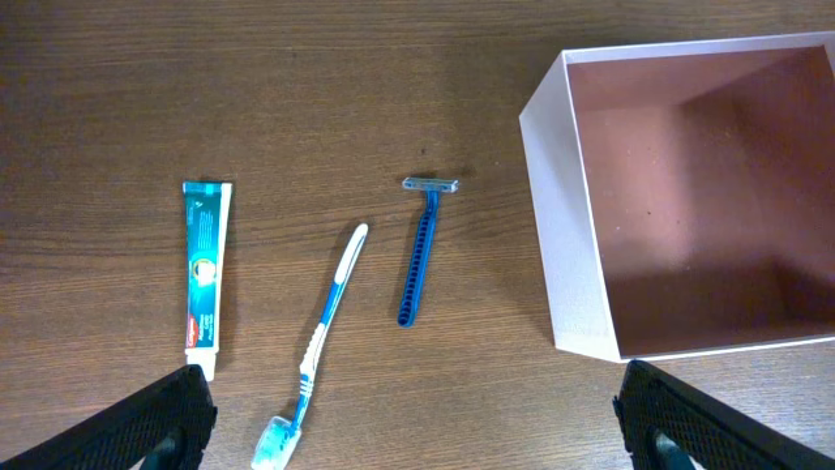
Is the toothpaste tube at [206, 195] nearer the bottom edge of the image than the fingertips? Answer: No
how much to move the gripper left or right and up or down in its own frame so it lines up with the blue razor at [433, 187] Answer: Right by 0.5 in, down by 1.5 in
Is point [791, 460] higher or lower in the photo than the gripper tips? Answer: Lower
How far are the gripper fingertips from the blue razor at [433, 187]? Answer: Around 9.6 in
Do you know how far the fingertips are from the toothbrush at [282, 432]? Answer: Around 9.4 in
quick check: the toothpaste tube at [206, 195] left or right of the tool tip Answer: Left
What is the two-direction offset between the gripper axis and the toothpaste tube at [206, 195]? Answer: Left by 6.3 in, down by 1.6 in
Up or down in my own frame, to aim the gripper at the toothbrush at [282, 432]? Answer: Down
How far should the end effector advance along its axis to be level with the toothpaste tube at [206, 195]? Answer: Around 9.0 in
